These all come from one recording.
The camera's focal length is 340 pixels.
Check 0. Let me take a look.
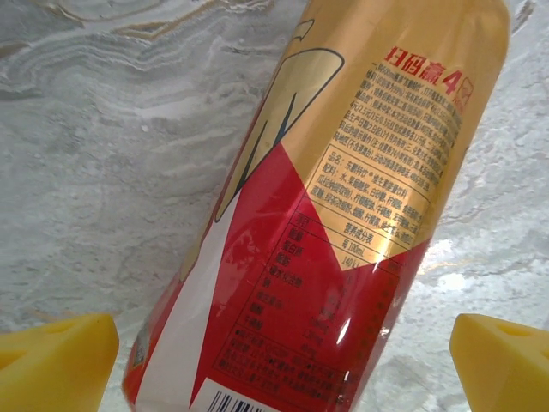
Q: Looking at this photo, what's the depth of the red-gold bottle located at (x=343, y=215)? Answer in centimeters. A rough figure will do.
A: 8cm
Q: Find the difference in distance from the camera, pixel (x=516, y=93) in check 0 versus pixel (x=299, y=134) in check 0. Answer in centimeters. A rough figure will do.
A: 7cm
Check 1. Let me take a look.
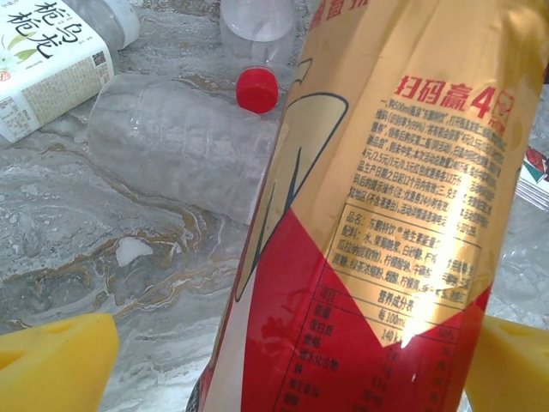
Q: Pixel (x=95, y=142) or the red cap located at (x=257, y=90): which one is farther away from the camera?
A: the red cap located at (x=257, y=90)
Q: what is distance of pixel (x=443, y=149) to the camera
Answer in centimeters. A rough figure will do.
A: 7cm
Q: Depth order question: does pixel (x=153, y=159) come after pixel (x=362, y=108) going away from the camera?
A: yes
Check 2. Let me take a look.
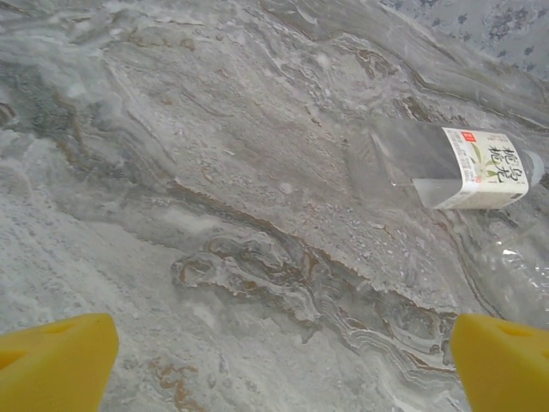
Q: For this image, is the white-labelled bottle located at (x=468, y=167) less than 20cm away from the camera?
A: no
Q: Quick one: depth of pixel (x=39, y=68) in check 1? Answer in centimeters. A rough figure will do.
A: 20cm
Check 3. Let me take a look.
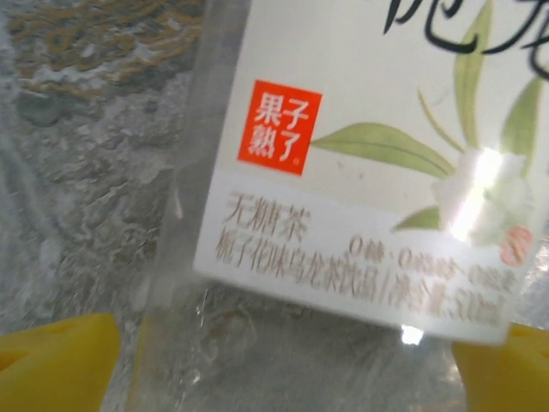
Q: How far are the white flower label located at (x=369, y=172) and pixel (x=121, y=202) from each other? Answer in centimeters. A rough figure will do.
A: 9cm
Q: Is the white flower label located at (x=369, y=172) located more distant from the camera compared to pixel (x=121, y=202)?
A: no
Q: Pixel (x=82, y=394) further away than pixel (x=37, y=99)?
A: no
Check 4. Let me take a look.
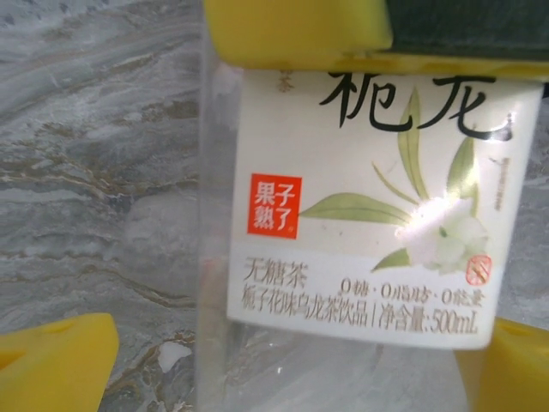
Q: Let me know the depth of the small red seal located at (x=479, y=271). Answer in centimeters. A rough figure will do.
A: 7cm
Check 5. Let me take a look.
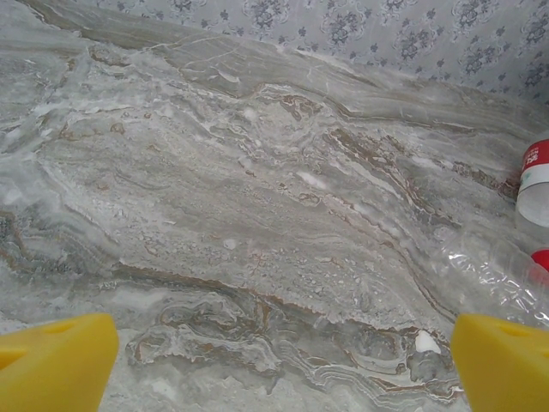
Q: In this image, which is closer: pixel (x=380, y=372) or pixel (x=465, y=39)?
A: pixel (x=380, y=372)
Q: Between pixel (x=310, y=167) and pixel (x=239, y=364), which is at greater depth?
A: pixel (x=310, y=167)
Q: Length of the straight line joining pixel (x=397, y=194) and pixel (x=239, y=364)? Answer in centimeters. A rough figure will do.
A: 24cm
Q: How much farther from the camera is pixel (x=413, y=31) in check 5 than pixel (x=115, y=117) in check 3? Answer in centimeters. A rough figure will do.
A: 39cm
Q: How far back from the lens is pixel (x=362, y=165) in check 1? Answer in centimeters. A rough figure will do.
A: 7cm
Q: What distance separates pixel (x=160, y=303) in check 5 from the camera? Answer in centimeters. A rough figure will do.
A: 24cm
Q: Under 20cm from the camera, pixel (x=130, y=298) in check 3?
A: yes
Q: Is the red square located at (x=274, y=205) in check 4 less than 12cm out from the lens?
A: yes
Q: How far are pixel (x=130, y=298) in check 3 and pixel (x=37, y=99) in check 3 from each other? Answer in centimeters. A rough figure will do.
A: 7cm
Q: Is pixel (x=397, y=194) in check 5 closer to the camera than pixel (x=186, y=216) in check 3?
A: no
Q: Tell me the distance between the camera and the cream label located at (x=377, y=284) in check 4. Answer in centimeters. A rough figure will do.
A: 7cm
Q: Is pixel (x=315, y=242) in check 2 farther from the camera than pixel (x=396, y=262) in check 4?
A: yes
